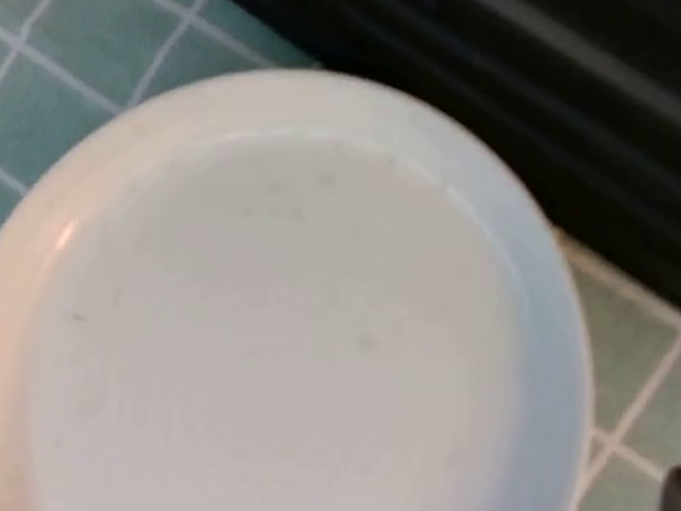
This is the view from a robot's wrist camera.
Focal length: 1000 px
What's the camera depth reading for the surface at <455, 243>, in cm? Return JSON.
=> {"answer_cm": 32.3}
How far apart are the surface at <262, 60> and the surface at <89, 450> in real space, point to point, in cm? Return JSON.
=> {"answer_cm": 15.3}
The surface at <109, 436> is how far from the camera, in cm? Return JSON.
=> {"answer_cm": 33.8}
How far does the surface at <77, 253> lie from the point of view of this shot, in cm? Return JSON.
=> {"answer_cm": 34.9}
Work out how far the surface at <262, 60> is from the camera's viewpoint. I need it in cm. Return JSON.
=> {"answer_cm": 37.3}
